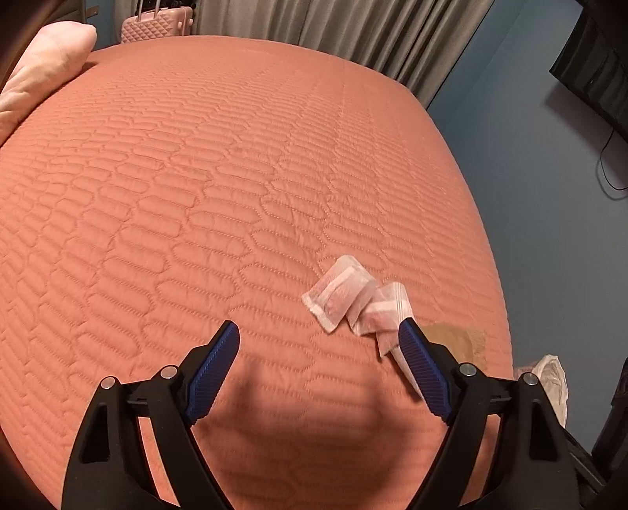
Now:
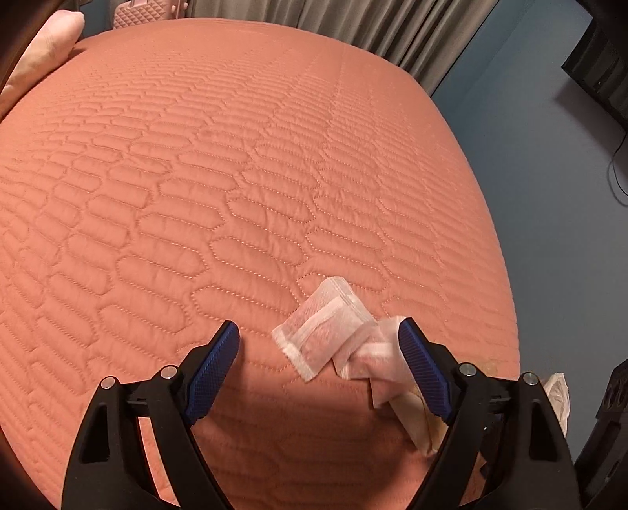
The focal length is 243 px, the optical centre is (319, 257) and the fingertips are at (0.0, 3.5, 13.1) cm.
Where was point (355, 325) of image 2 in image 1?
[363, 282]
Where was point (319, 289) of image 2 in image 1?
[336, 263]
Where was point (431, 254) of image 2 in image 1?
[422, 245]
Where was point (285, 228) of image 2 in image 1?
[307, 224]
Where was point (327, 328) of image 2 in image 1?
[344, 287]
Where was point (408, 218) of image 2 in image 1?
[403, 217]
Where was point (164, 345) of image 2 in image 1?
[217, 309]
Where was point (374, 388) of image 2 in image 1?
[380, 341]
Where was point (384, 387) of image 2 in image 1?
[388, 338]
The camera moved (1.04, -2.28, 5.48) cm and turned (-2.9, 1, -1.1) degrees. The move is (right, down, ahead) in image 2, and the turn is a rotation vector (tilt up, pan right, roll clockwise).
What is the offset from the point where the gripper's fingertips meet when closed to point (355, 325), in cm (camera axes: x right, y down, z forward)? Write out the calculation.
Same point in image 1: (363, 282)
Lens distortion: small
With the camera's turn undone = (363, 282) rotated by (2.9, -1, 1.1) degrees = (358, 270)
Disparity in y = 270 - 325 = -55 px
Pixels from centre = 270 - 257 = 13 px
Depth = (focal length * move down - pixels from centre * move ahead) / disparity = (243 * (-2.28) - 13 * 5.48) / (-55) = (-554.04 - 71.24) / (-55) = -625.28 / (-55) = 11.4 cm
Right of the camera: about 1.8 cm
Down from the camera: about 3.3 cm
From the fingertips = (right, down, depth) - fingertips = (1.8, 3.3, 11.4) - (0.0, 3.5, 13.1) = (1.8, -0.2, -1.7) cm
Between the fingers? yes
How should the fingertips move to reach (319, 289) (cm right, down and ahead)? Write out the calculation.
Same point in image 1: (336, 263)
Lens distortion: small
With the camera's turn undone = (336, 263) rotated by (2.9, -1, 1.1) degrees = (332, 251)
Disparity in y = 251 - 289 = -38 px
Pixels from centre = 251 - 257 = -6 px
Depth = (focal length * move down - pixels from centre * move ahead) / disparity = (243 * (-2.28) - (-6) * 5.48) / (-38) = (-554.04 - (-32.88)) / (-38) = -521.16 / (-38) = 13.7 cm
Right of the camera = (x - centre x) * depth / focal length = (319 - 319) * 13.7 / 243 = 0.0 cm
Down from the camera = (y - centre y) * depth / focal length = (289 - 257) * 13.7 / 243 = 1.8 cm
From the fingertips = (right, down, depth) - fingertips = (0.0, 1.8, 13.7) - (0.0, 3.5, 13.1) = (0.0, -1.7, 0.6) cm
Between the fingers? maybe
